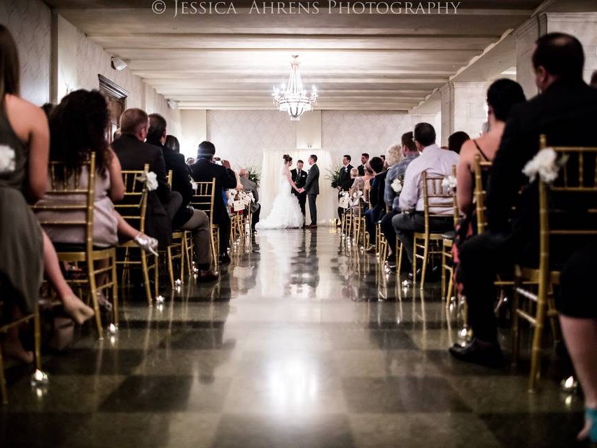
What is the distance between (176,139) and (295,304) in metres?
2.47

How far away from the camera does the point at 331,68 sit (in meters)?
11.2

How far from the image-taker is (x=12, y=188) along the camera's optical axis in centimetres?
238

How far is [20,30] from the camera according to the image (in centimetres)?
708

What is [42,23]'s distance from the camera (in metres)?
7.65

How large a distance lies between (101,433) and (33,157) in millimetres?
1162

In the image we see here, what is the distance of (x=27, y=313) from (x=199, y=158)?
4.44 m

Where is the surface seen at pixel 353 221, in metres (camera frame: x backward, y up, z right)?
(-9.95, 0.04, 0.88)

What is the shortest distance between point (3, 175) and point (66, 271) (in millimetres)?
1614

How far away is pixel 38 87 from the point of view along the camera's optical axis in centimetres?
767

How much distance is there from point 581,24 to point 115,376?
7.26 m

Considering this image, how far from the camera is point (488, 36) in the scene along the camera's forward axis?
8.98 metres

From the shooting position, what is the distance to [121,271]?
5.52 meters

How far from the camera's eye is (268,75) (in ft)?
38.9

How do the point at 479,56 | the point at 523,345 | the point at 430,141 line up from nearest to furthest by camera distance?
the point at 523,345, the point at 430,141, the point at 479,56

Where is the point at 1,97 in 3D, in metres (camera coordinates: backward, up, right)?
(-2.37, 0.47, -1.11)

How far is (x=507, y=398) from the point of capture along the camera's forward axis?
2.24m

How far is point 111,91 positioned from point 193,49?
186cm

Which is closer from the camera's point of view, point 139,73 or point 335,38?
point 335,38

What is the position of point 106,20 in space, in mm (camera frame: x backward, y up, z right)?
(-8178, 2636, -2494)

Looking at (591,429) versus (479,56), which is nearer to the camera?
(591,429)

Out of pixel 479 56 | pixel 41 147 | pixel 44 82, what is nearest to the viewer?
pixel 41 147

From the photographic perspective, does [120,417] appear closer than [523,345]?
Yes
